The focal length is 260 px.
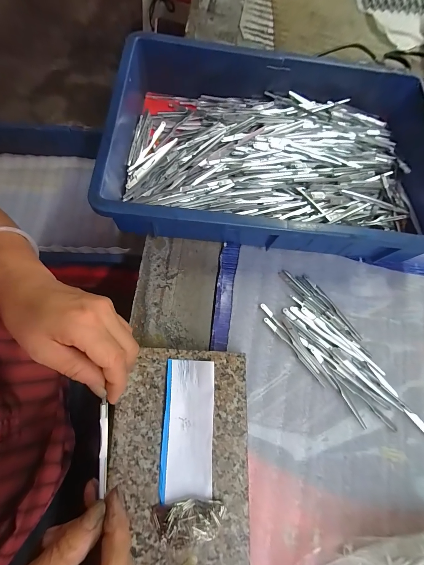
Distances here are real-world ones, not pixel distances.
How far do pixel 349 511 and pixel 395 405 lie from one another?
125 mm

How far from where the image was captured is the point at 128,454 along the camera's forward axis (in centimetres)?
23.3

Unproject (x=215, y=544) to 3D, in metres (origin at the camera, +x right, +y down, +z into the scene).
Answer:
(0.002, 0.234, 0.223)

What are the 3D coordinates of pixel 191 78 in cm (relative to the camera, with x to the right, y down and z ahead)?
(-3.5, -30.9, 39.7)

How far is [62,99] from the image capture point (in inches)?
54.29

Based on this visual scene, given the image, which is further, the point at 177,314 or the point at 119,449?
the point at 177,314

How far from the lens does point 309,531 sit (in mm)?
262

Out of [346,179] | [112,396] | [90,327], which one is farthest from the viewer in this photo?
[346,179]

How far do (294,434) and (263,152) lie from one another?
362 millimetres

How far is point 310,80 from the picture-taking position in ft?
1.34

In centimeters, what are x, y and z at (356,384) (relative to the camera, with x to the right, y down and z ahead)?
(16.8, 12.2, 31.5)

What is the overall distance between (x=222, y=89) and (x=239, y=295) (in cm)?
32.8

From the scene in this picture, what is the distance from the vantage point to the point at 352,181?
38.3 cm

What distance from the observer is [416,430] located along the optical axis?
0.31 meters

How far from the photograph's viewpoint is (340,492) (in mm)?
279

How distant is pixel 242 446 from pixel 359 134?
46.3 cm

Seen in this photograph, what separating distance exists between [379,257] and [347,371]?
15.6 centimetres

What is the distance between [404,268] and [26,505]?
0.57 metres

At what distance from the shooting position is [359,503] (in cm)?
27.8

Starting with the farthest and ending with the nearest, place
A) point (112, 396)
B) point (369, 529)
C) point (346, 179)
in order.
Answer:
point (346, 179), point (369, 529), point (112, 396)

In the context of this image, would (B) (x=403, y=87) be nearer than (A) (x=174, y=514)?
No

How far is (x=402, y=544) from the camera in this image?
25.1cm

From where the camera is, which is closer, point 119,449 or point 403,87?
point 119,449
